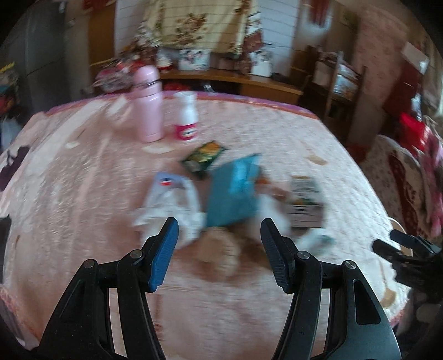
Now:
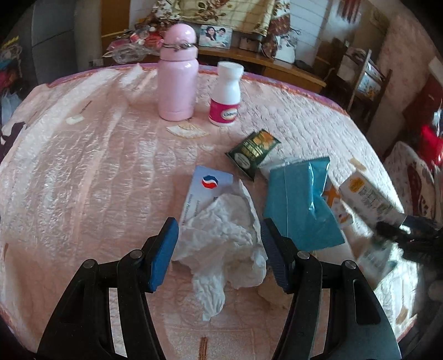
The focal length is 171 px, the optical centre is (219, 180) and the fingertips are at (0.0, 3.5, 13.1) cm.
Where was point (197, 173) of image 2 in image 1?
[159, 177]
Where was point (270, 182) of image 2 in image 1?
[212, 179]
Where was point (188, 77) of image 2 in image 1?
[154, 108]
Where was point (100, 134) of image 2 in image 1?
[93, 155]
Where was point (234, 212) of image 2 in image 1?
[179, 199]
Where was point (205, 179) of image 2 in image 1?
[162, 180]
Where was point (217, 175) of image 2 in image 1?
[173, 177]
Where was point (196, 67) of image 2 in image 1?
[160, 99]
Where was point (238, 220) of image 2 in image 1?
[181, 204]
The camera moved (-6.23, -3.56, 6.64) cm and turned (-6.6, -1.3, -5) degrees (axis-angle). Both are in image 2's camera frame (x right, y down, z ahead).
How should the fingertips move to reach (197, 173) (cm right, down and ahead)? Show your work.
Match in image 1: (159, 177)
Lens distortion: too large to triangulate
Depth ≈ 18.9 cm
Right of the camera = (x - centre x) × depth / focal length = (197 - 219) × 18.9 / 171 = -2.4 cm
Down from the camera = (y - centre y) × depth / focal length = (173 - 180) × 18.9 / 171 = -0.8 cm
From the fingertips = (right, down, depth) - fingertips = (-2.4, -0.8, 18.9) - (0.0, 3.5, 13.1) = (-2.4, -4.3, 5.8) cm
Would closing now pinch that exact spot? no
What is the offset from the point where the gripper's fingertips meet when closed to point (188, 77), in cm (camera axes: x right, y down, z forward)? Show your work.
Match in image 1: (154, 108)
Lens distortion: too large to triangulate
Depth ≈ 22.0 cm
Right of the camera ≈ -4.7 cm
Down from the camera ≈ -15.5 cm
From the fingertips = (right, down, depth) - fingertips = (-4.7, -15.5, 22.0) - (0.0, 3.5, 13.1) = (-4.7, -19.0, 8.9) cm
Would closing now pinch that exact spot? no
